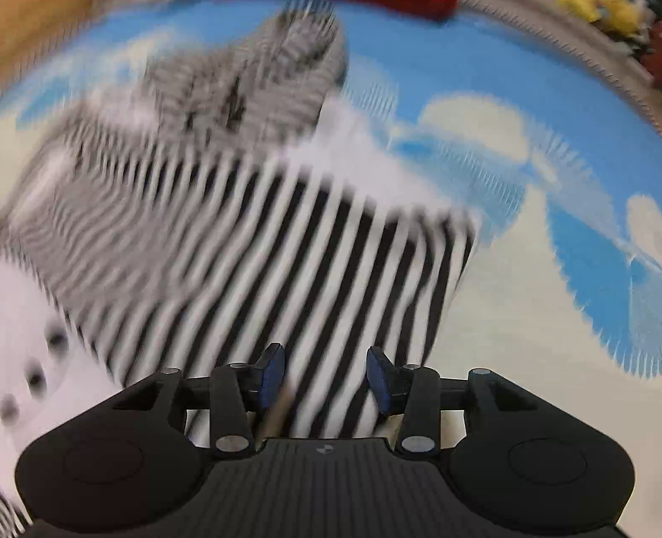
larger camera distance the spot at <559, 110> or the spot at <233, 65> ... The spot at <559, 110>
the spot at <111, 222> depth ... 7.9 in
the spot at <477, 63> camera distance ... 16.4 in
the spot at <85, 147> distance to camera ... 9.5 in
